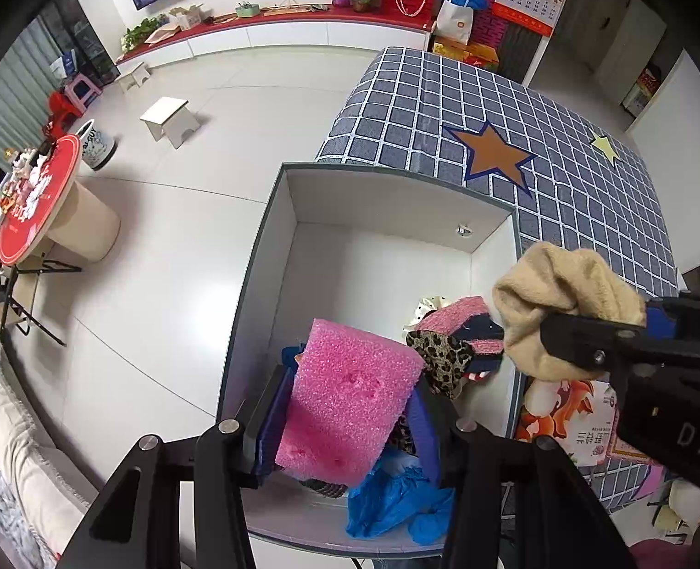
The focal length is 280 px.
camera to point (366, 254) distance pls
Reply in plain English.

Its depth is about 11.0 inches.

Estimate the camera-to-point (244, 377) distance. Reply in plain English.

Somewhere near 7.4 inches.

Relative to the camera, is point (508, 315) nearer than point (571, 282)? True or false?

False

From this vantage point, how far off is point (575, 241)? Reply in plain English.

It's about 11.5 inches away.

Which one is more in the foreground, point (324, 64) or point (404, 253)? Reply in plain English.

Closer: point (404, 253)

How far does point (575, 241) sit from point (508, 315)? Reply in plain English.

About 10.4 inches.

